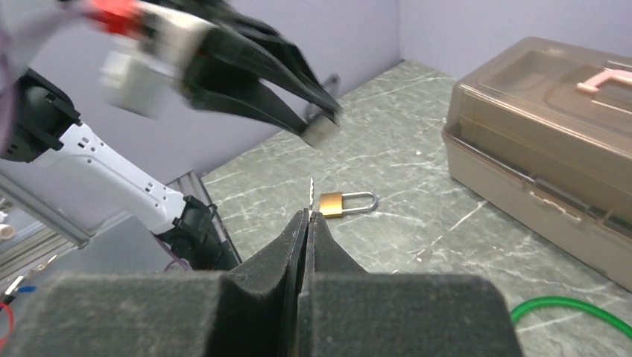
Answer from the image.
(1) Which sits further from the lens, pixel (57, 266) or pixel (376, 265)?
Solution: pixel (57, 266)
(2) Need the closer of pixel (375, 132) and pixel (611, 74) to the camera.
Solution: pixel (611, 74)
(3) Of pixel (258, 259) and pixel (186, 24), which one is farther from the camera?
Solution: pixel (186, 24)
